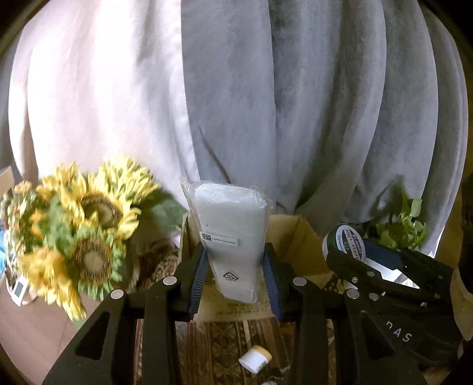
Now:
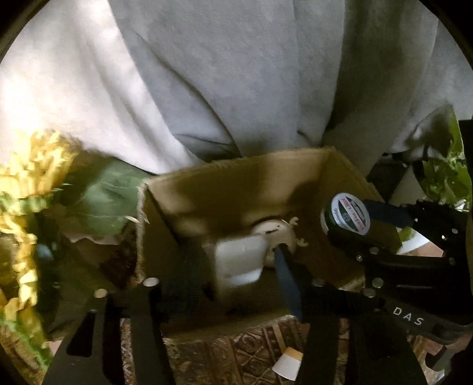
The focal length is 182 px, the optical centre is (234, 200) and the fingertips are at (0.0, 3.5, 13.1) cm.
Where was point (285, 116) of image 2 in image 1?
[268, 194]
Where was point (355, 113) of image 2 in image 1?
[314, 193]
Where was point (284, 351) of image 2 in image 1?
[252, 348]
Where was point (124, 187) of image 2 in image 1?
[175, 212]
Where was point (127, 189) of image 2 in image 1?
[176, 214]
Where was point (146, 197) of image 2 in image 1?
[186, 222]
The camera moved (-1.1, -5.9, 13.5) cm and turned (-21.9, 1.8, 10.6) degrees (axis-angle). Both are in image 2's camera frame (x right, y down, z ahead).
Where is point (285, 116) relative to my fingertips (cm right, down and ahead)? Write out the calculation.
Same point in image 1: (268, 194)
Lens distortion: too large to triangulate
Depth by eye ≈ 14.7 cm
Right of the camera ≈ 4.6 cm
Down from the camera ≈ -7.6 cm
From the fingertips = (right, down, depth) - fingertips = (4.6, -7.6, 14.7) - (0.0, 3.5, 13.1) = (4.6, -11.1, 1.6) cm
Between the fingers? no
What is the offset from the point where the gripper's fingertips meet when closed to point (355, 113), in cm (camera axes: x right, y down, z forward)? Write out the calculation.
Same point in image 1: (314, 193)
Lens distortion: too large to triangulate
Depth by eye ≈ 15.2 cm
Right of the camera ≈ 13.5 cm
Down from the camera ≈ -9.7 cm
From the fingertips = (right, down, depth) - fingertips = (13.5, -9.7, 15.2) - (0.0, 3.5, 13.1) = (13.5, -13.2, 2.1) cm
Between the fingers? no
